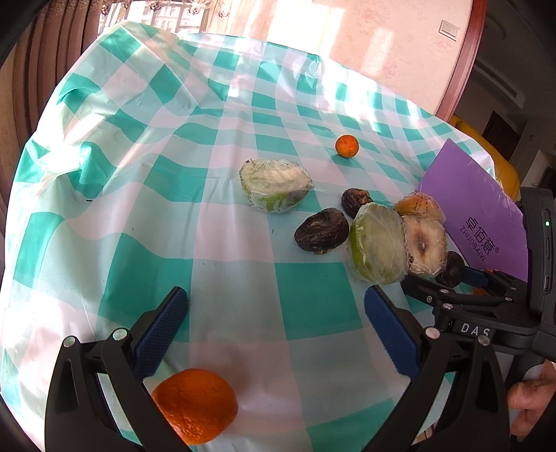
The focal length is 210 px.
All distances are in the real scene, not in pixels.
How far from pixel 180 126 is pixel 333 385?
339mm

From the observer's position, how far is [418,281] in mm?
143

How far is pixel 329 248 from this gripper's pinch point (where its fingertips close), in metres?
0.046

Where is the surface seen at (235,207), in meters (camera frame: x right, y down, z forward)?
(-0.035, -0.018, 0.178)

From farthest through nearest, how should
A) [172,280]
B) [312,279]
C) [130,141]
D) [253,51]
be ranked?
1. [253,51]
2. [130,141]
3. [312,279]
4. [172,280]

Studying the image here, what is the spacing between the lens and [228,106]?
37.3 centimetres

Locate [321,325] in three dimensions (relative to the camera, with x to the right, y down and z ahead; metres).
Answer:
(0.029, 0.062, 0.125)

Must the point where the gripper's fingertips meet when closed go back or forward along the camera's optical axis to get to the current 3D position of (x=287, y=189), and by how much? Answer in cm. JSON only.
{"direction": "forward", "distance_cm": 2.3}

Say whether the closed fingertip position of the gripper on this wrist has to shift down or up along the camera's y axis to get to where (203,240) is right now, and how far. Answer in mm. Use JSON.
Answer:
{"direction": "up", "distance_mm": 26}

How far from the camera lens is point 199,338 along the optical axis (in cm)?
10.1

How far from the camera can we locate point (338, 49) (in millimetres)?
740

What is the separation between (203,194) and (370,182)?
0.746 feet

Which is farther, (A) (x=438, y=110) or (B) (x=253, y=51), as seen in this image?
(A) (x=438, y=110)

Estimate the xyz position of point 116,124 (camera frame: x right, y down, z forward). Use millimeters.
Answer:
(-201, -130, 188)

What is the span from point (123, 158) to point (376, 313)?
0.899 feet

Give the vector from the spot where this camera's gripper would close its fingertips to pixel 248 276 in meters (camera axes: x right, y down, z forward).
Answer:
(-0.018, -0.003, 0.007)

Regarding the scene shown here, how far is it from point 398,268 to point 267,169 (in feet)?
0.427

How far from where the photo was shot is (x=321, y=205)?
0.697 feet

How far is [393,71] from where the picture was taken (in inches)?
25.56

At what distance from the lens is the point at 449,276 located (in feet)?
0.536

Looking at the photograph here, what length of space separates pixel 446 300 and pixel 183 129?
1.107 feet

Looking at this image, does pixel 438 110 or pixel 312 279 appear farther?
pixel 438 110

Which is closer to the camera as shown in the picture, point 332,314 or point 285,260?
point 332,314

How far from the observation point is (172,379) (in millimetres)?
65

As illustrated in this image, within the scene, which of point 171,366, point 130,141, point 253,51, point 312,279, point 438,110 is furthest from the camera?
point 438,110

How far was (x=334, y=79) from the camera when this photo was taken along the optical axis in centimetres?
47.7
